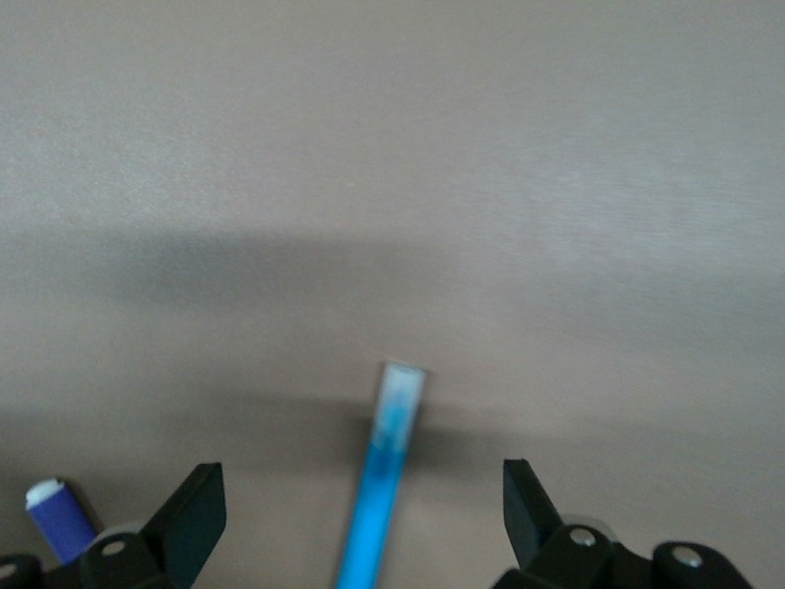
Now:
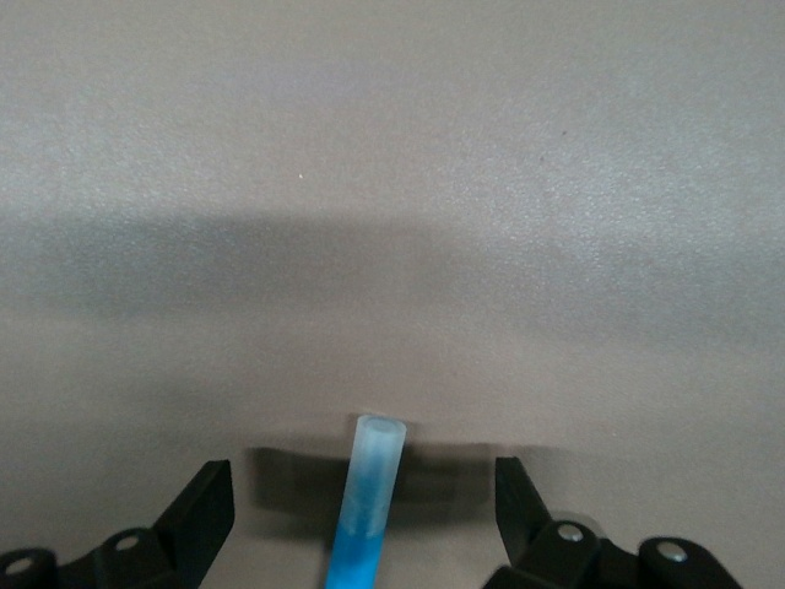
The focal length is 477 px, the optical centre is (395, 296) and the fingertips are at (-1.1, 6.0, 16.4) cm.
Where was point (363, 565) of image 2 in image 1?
[390, 479]
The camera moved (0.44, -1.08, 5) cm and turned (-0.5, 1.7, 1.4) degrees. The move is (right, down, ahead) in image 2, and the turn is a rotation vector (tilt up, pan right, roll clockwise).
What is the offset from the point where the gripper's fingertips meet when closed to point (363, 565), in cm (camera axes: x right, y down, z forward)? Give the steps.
Match in image 1: (390, 479)
Lens distortion: small
Without the rotation = (390, 479) rotated by (0.5, -1.7, -1.4) degrees = (380, 475)
Parallax in y = 475 - 565 = -90 px
Pixels from centre = 475 - 296 = 179 px
Depth = (focal length * move down - pixels from centre * move ahead) / parallax = (477 * (-1.08) - 179 * 5) / (-90) = (-515.16 - 895) / (-90) = -1410.16 / (-90) = 15.7 cm
Right of the camera = (x - centre x) * depth / focal length = (363 - 395) * 15.7 / 477 = -1.1 cm
Down from the camera = (y - centre y) * depth / focal length = (565 - 296) * 15.7 / 477 = 8.9 cm
Offset = (right, down, depth) - fingertips = (-1.1, 8.9, 15.7) - (-1.1, 6.0, 16.4) = (0.0, 2.9, -0.7) cm
Would closing now pinch that exact spot? no
